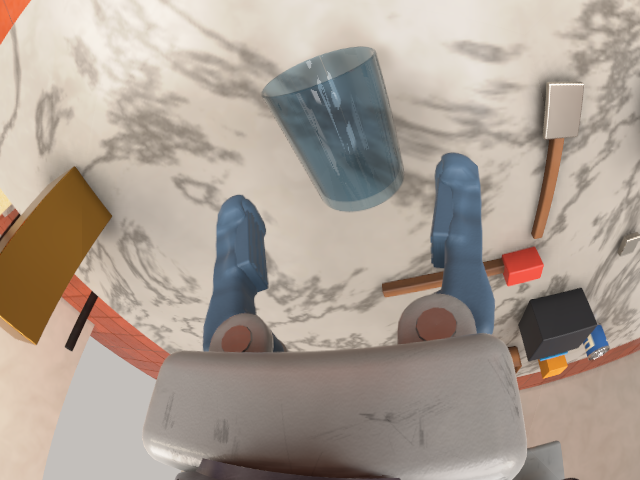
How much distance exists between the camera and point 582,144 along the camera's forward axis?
0.195m

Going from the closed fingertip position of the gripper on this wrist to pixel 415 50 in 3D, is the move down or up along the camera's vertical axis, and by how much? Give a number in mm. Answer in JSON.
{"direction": "up", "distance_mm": 110}

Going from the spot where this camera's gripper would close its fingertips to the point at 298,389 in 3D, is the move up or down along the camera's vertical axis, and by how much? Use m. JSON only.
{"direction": "down", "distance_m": 0.044}

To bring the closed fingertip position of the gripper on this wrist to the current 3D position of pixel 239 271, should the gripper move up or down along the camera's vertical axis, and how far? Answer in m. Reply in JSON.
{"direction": "down", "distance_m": 0.029}

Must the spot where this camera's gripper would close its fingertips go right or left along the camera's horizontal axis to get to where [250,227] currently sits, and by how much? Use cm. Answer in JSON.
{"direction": "left", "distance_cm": 3.6}

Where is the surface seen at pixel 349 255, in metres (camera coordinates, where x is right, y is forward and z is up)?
(0.032, 0.325, -0.017)

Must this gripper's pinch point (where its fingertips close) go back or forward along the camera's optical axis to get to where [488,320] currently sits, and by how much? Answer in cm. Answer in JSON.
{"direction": "back", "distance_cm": 6.1}

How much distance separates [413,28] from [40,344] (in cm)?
376.0

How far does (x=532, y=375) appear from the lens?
10.054 ft

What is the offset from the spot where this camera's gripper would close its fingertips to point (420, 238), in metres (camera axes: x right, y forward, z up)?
(0.093, 0.177, -0.017)

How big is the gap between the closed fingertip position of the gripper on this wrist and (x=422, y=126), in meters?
0.134

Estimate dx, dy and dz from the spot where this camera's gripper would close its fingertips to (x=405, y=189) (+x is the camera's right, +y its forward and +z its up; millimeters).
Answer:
(66, 136, 26)

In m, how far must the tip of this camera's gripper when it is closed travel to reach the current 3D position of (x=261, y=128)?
0.138

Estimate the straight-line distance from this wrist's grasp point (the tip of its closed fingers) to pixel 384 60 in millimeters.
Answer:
125

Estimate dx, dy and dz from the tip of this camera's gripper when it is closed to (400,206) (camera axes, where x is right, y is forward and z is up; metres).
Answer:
(0.064, 0.150, 0.012)

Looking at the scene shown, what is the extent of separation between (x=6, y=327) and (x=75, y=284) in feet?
9.474

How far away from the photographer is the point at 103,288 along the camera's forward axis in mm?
441

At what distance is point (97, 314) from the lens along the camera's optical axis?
261.7 centimetres

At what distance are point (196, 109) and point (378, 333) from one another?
0.391 m

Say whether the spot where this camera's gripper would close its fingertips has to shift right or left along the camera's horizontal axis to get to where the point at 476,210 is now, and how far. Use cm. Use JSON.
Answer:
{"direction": "right", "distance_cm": 3.9}
